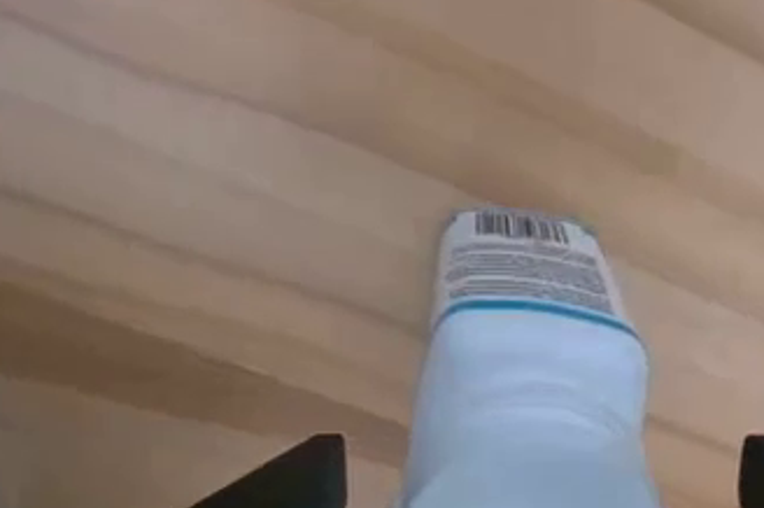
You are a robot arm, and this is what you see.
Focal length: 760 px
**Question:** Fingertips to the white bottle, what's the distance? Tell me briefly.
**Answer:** From the end effector fingertips to the white bottle it is 0.009 m.

